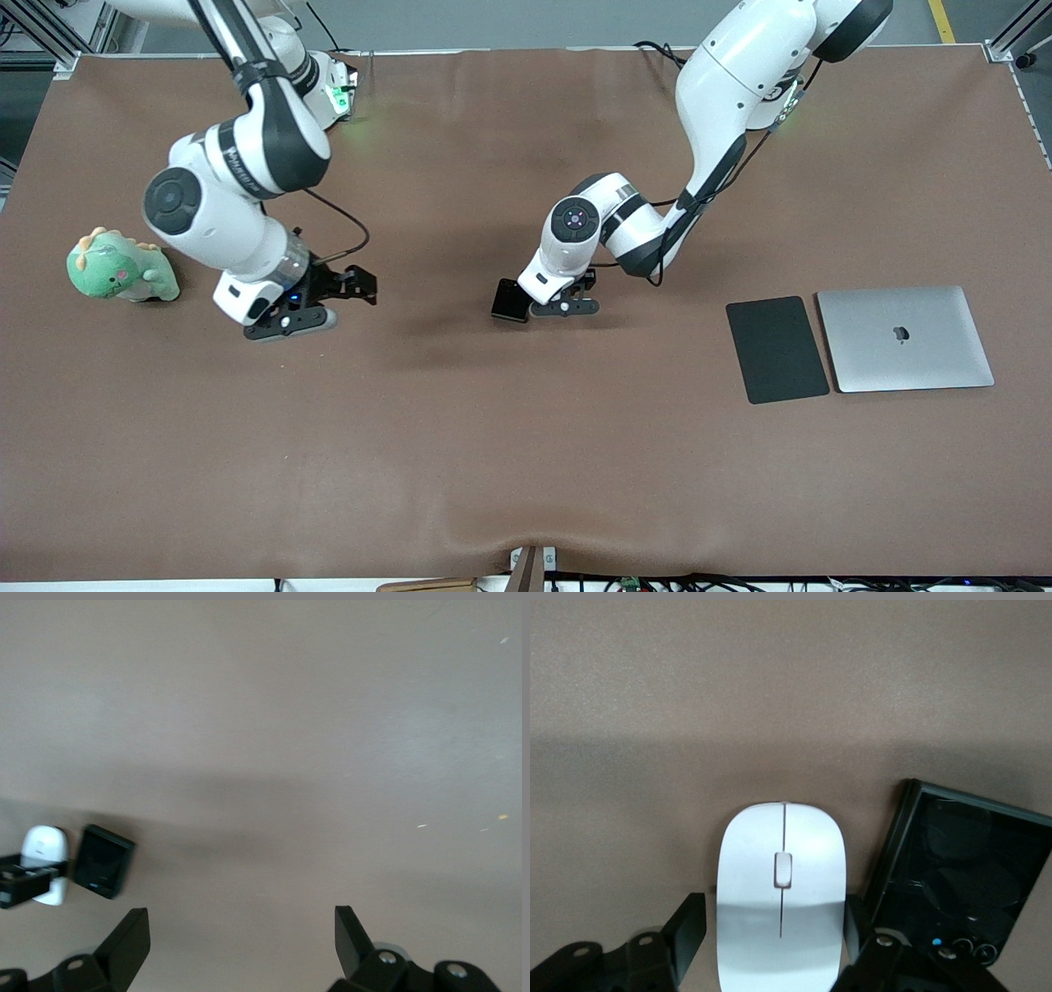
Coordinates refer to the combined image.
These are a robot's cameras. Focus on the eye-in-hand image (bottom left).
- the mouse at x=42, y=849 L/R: left
